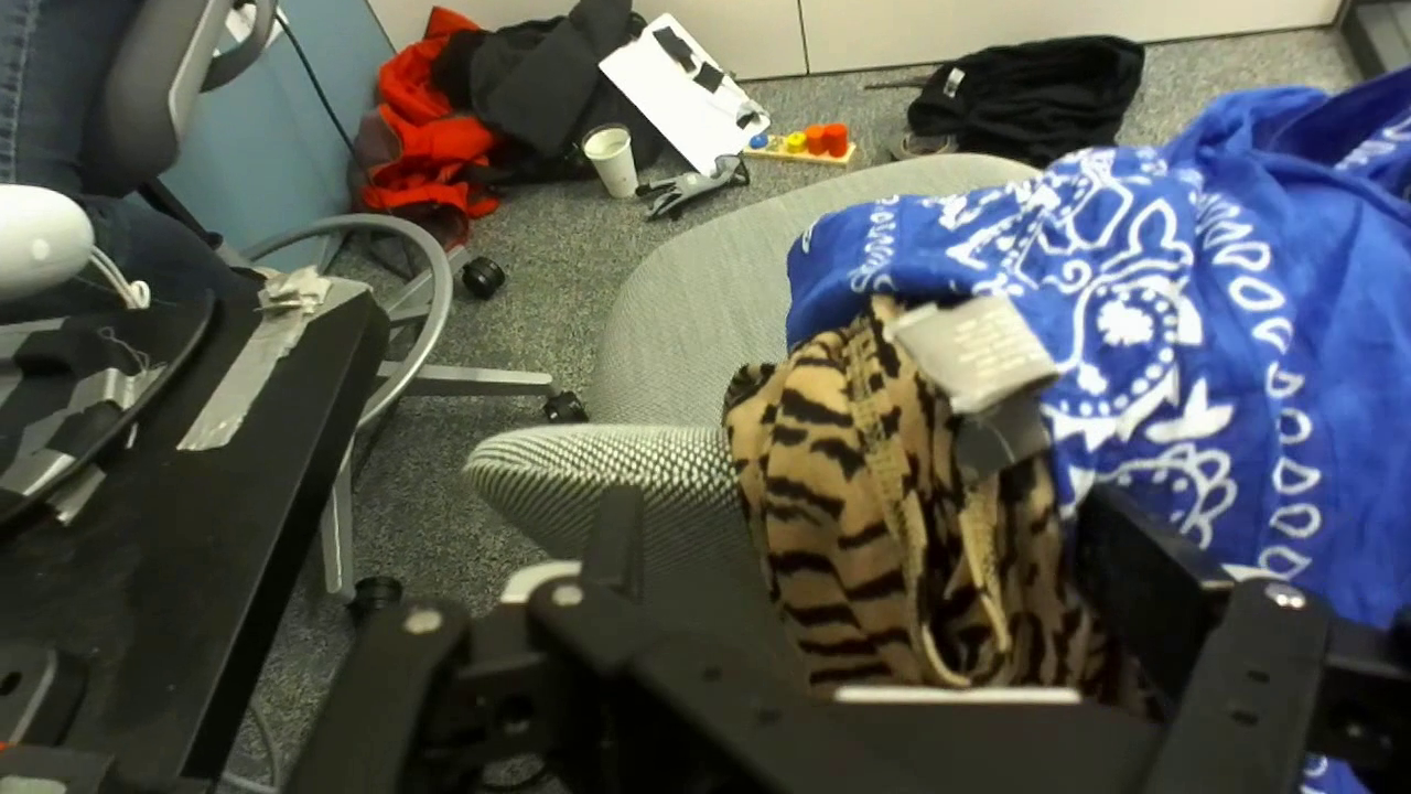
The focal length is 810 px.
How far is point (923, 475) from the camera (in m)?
0.157
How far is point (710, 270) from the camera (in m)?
0.706
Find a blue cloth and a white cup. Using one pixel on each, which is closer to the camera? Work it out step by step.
Blue cloth: pixel (1197, 260), depth ≈ 16.5 cm
White cup: pixel (610, 139), depth ≈ 157.2 cm
Comparison: 16.5 < 157.2
Closer to the camera: blue cloth
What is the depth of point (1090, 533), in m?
0.154
